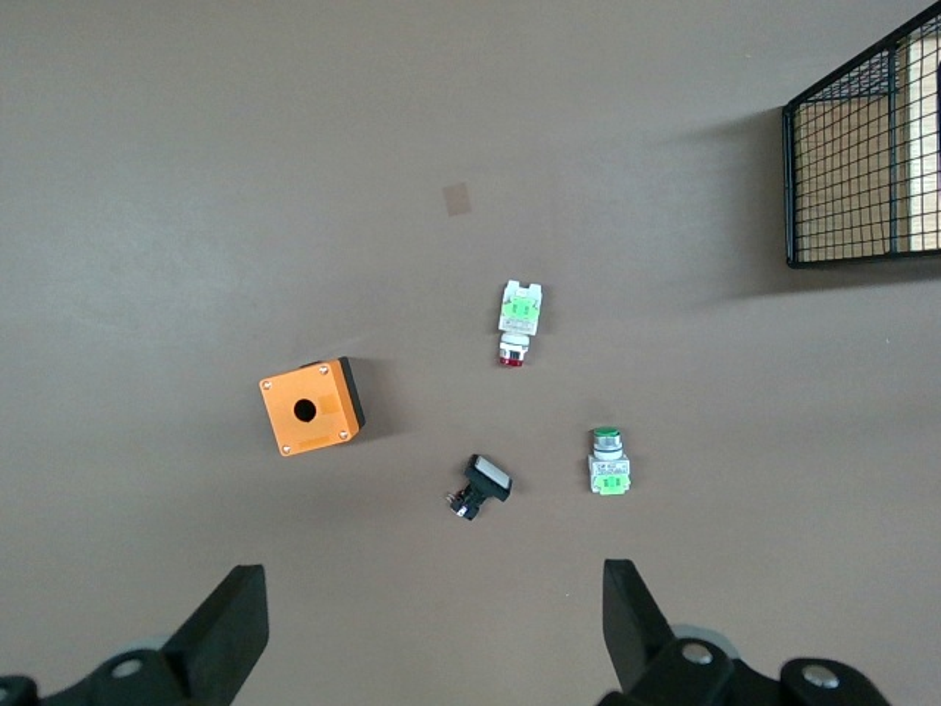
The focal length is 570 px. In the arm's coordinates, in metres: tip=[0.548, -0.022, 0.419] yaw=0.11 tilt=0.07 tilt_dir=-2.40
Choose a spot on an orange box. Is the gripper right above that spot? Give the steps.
Orange box: at (312, 400)
Going straight down, the gripper lands at: (487, 367)
Gap right in the image ≈ -0.162 m
Gap up in the image ≈ -0.020 m
Image right, in the arm's axes = (cos(yaw), sin(yaw)) = (cos(0.11), sin(0.11)) = (0.994, 0.110)
Image up, in the arm's axes = (-sin(yaw), cos(yaw)) = (-0.110, 0.994)
Move = gap right * image right + gap up * image up = -0.162 * (0.994, 0.110) + (-0.020) * (-0.110, 0.994) = (-0.159, -0.038) m
New position = tip + move = (0.548, -0.022) + (-0.159, -0.038) = (0.389, -0.060) m
Length of the move = sqrt((-0.159)^2 + (-0.038)^2) = 0.163 m
Lined up (within 0.02 m)? 0.163 >= 0.02, so no
